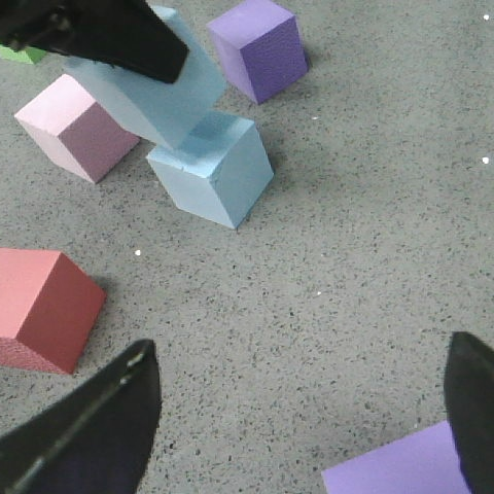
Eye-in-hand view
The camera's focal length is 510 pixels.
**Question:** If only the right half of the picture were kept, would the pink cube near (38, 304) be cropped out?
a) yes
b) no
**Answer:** a) yes

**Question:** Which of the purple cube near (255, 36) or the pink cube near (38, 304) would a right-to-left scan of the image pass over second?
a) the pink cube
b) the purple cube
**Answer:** a) the pink cube

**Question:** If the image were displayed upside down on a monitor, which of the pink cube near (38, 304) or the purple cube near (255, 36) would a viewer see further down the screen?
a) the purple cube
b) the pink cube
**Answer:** a) the purple cube

